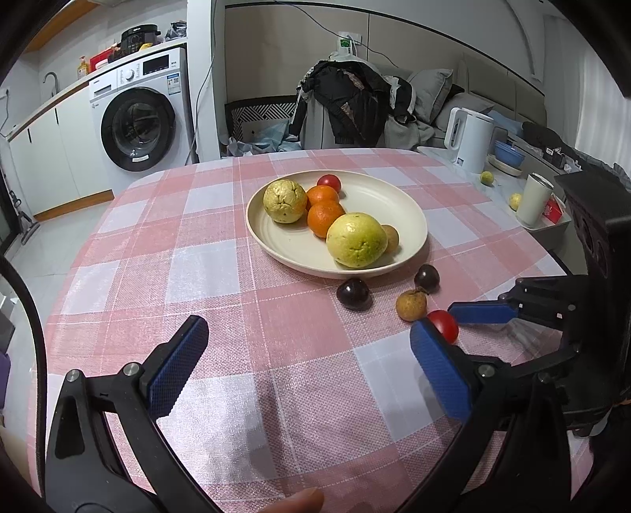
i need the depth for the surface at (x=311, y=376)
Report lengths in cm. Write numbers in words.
Fifteen centimetres.
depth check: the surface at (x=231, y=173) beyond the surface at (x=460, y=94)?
No.
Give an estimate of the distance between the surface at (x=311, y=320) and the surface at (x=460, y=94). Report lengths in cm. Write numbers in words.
One hundred seventy-five centimetres.
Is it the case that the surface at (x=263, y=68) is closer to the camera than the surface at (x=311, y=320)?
No.
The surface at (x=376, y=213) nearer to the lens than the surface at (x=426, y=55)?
Yes.
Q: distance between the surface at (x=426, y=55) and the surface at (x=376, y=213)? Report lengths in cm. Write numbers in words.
One hundred ninety-nine centimetres.
